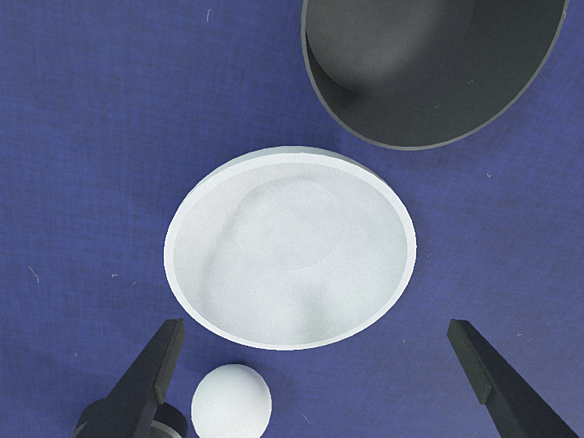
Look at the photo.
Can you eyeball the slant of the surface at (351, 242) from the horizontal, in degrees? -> 34°
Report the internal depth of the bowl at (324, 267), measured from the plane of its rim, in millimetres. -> 36 mm
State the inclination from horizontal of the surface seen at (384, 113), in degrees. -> 84°
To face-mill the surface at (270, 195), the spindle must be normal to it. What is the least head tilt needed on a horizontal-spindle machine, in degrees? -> 90°
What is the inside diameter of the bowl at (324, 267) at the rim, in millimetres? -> 115 mm
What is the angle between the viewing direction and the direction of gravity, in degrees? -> 33°
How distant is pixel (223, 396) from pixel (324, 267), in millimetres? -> 111 mm
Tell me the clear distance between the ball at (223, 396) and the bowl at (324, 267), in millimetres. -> 56 mm
